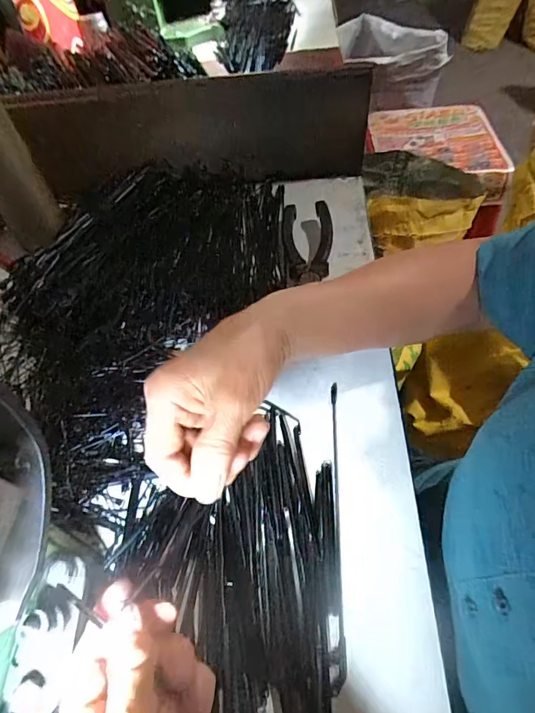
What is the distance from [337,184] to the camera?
515 mm

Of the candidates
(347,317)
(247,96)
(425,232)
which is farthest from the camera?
(425,232)

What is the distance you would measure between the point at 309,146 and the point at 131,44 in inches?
15.77

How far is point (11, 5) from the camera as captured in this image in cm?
66.9

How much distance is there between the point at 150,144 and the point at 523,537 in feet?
1.816

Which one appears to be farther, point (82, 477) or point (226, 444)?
point (82, 477)

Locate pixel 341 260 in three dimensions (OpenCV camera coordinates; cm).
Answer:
(7.8, -10.0, 44.1)

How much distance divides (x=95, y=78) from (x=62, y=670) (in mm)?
720

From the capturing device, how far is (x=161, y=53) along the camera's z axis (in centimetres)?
66.9

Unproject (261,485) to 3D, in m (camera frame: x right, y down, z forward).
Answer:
(-0.005, 0.095, 0.304)

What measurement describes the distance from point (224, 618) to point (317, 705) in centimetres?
7.1

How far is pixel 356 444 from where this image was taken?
33.0cm

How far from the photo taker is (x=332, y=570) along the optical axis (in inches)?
10.88

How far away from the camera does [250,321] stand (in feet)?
0.779

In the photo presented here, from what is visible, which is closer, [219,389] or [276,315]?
[219,389]

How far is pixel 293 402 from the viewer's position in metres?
0.352

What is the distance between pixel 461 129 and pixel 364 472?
103.5cm

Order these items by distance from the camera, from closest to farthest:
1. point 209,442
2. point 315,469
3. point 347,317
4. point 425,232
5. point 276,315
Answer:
point 209,442, point 276,315, point 347,317, point 315,469, point 425,232

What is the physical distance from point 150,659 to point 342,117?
0.514 metres

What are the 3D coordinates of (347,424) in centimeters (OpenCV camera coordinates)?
(6.5, 5.6, 34.2)

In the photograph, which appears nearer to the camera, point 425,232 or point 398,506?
point 398,506

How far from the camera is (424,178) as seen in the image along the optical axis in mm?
737

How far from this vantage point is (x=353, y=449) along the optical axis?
1.077ft
